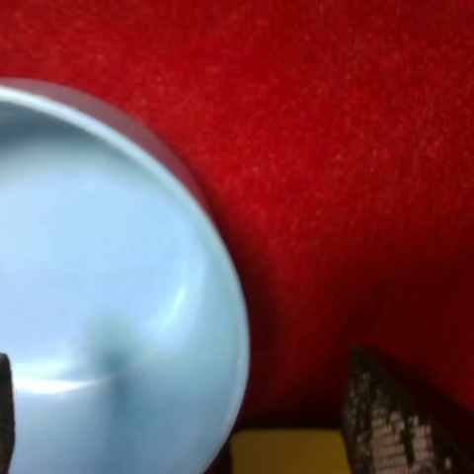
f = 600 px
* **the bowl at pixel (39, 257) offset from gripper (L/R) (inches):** left by 1.4
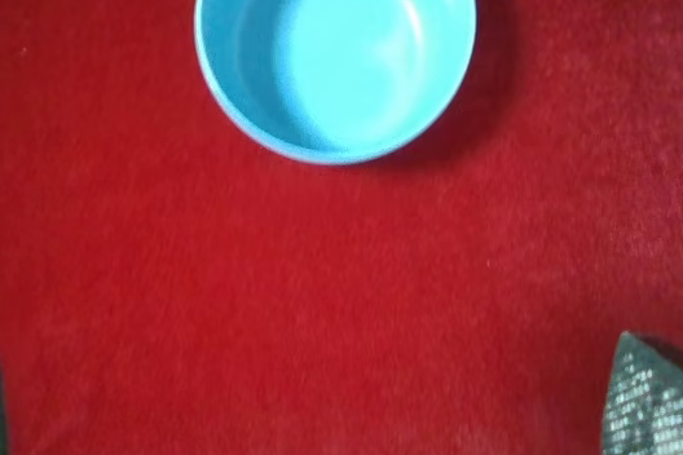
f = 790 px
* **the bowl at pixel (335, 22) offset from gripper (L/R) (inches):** right by 1.3
